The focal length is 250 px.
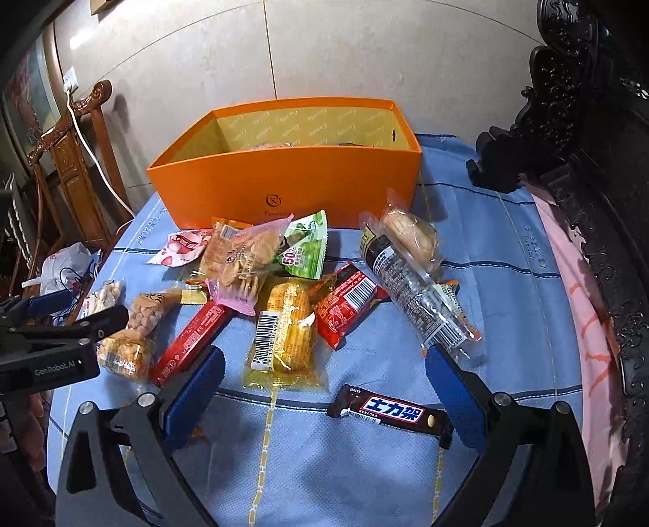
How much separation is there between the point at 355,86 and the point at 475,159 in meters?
0.274

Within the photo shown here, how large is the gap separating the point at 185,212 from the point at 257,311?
7.78 inches

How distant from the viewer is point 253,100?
0.394m

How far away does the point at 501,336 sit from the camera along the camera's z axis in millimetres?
214

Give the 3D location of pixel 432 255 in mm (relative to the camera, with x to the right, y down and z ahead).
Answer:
(102, -21, 225)

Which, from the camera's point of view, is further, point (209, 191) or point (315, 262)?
point (209, 191)

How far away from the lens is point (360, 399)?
185 millimetres

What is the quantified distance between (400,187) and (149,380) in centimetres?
34.8

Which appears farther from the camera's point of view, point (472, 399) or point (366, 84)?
point (366, 84)

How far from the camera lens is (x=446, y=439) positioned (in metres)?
0.162

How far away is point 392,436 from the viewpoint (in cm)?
17.6

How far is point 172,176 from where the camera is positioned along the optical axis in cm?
24.9

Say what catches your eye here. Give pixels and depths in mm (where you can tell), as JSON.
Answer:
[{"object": "clear plastic snack wrappers", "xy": [426, 308]}, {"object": "pale blue quilted tablecloth", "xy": [507, 284], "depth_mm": 250}]

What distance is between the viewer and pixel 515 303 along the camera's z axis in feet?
0.770

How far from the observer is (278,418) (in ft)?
0.630

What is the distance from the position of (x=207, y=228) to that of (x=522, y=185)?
569 millimetres

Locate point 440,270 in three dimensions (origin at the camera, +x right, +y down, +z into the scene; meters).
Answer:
(0.133, -0.008, 0.268)

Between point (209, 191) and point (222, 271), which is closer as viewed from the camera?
point (222, 271)
